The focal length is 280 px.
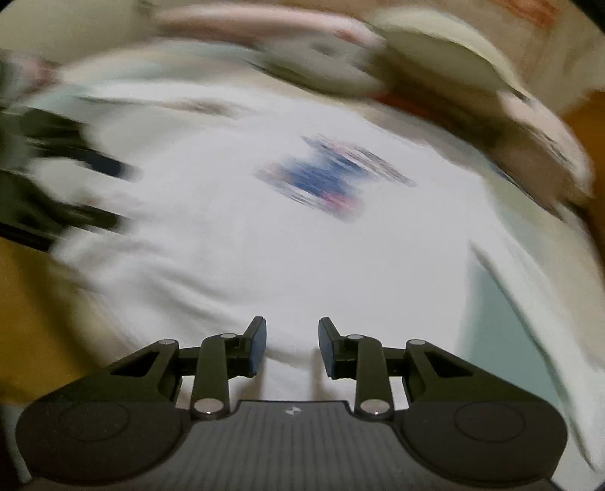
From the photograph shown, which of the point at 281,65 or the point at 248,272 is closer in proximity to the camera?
the point at 248,272

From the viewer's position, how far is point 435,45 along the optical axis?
0.442m

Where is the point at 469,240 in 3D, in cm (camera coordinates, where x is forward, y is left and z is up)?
(29.2, -21.3, 2.4)

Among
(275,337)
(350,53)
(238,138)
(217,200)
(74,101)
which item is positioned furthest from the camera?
(350,53)

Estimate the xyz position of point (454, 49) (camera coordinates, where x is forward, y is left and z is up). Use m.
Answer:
(0.421, -0.366, 0.477)

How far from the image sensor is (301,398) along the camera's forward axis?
6.72 inches

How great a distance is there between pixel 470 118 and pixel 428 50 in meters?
0.249

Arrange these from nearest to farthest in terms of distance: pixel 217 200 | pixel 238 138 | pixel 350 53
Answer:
pixel 217 200, pixel 238 138, pixel 350 53

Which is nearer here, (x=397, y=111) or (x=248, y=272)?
(x=248, y=272)

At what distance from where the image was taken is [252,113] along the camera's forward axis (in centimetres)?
42.3

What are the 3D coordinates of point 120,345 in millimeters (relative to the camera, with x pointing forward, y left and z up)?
(173, 127, -63)

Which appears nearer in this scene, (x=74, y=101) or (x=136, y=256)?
(x=136, y=256)

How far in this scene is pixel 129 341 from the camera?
0.176m

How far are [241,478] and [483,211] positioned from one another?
1.428 ft

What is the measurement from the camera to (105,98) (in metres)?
0.449

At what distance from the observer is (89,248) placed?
0.216 metres

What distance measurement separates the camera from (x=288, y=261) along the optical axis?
0.240 metres

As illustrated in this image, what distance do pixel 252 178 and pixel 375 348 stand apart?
10.23 inches

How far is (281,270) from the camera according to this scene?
0.232 m

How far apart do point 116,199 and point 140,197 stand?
30 mm

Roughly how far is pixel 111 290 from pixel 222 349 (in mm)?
166

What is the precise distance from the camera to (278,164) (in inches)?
13.06

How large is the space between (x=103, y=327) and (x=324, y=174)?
0.288 metres
